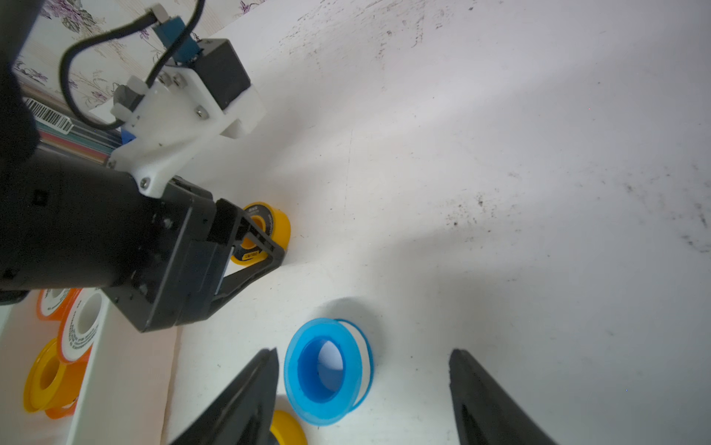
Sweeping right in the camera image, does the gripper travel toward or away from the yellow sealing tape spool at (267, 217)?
away from

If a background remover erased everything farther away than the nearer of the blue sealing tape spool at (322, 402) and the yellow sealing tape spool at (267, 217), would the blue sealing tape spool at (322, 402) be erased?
no

